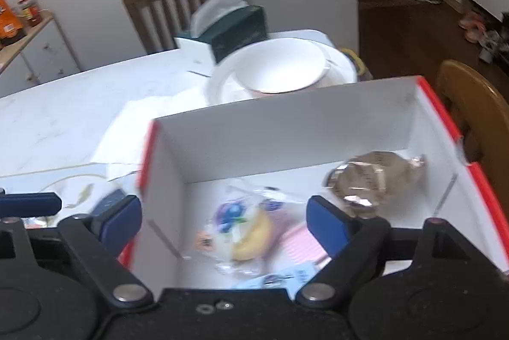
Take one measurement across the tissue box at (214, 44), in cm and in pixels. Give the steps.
True span: about 16.1 cm
Edges: (185, 58), (265, 23)
Apparent span = sqrt((265 - 185)^2 + (58 - 23)^2) = 87 px
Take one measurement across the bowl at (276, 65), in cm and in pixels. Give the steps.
True span: about 11.5 cm
Edges: (235, 72), (326, 58)
Apparent span = sqrt((326 - 235)^2 + (72 - 58)^2) = 92 px
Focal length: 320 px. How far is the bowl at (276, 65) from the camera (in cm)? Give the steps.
Distance = focal length * true span / apparent span = 320 * 11.5 / 92 = 40.0 cm
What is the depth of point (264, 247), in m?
0.281
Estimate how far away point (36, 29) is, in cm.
113.1
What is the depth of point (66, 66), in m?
1.314
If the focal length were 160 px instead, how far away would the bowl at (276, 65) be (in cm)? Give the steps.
Distance = focal length * true span / apparent span = 160 * 11.5 / 92 = 20.0 cm
